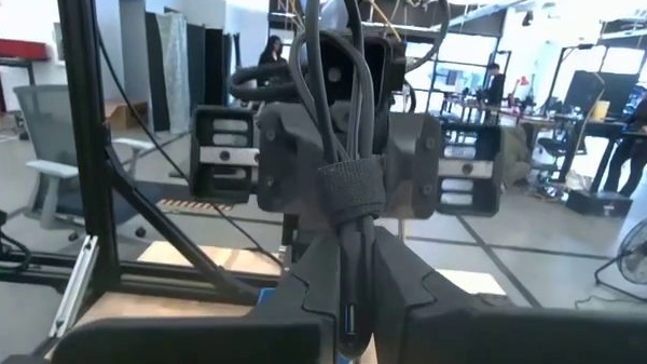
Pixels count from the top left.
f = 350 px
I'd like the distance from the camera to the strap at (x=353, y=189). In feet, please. 0.3
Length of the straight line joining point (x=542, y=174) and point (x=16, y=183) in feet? 18.2
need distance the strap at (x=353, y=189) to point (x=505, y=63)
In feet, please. 18.7
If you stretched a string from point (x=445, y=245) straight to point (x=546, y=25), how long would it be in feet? 12.4
